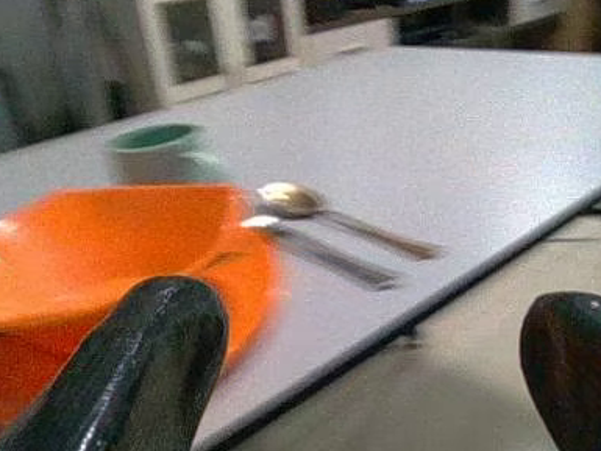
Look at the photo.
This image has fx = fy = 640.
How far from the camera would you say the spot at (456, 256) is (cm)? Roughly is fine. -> About 44 centimetres.
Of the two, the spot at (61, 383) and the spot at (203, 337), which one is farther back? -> The spot at (203, 337) sits farther back.
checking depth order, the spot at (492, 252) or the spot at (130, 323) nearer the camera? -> Should be the spot at (130, 323).
